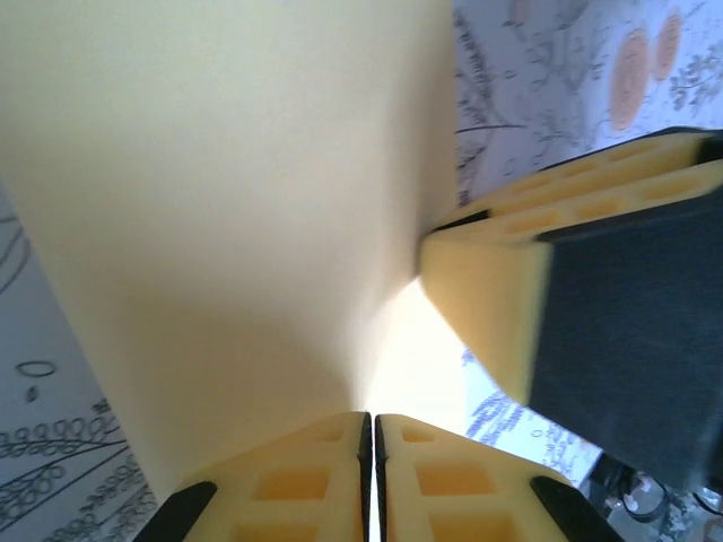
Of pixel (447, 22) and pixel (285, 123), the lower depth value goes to pixel (285, 123).
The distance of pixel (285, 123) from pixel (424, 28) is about 41 millimeters.
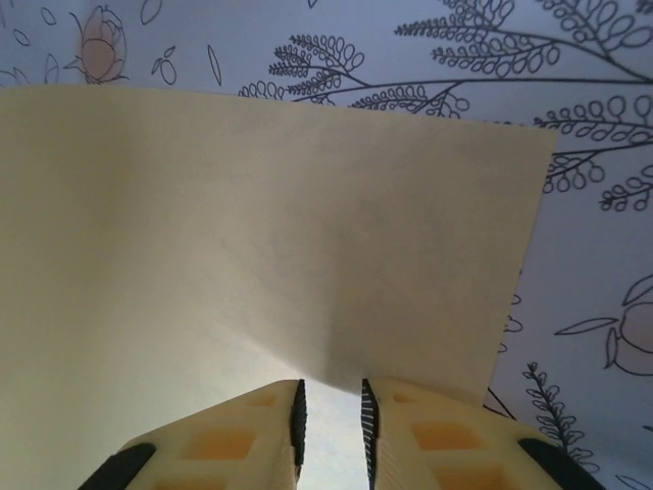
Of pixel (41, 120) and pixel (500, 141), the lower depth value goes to pixel (500, 141).
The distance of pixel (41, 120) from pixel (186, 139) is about 63 millimeters.
